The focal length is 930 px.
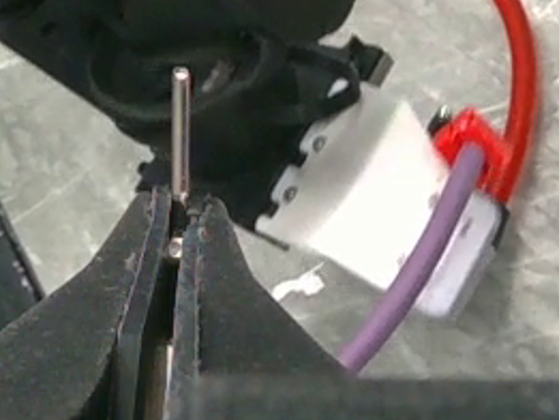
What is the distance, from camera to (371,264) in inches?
11.16

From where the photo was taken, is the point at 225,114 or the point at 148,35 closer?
the point at 148,35

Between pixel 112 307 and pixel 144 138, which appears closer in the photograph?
pixel 112 307

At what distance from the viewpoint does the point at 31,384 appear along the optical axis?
2.96 inches

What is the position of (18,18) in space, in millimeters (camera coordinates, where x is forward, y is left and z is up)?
(262, 76, 56)

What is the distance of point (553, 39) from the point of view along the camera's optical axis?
0.486 metres

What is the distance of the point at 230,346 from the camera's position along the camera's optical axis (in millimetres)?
86

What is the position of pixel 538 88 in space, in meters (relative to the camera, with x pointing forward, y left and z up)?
(0.479, -0.131, 0.062)

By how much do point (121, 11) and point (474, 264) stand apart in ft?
0.426

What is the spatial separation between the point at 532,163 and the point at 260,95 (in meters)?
0.201

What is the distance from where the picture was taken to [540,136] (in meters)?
0.472

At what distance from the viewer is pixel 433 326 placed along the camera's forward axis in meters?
0.459

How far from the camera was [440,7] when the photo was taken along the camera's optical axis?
51.4 cm

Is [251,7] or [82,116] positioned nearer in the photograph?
[251,7]

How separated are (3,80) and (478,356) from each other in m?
0.353

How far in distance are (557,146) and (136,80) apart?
25.3 cm

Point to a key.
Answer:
(178, 125)

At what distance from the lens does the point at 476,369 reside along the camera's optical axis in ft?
1.465
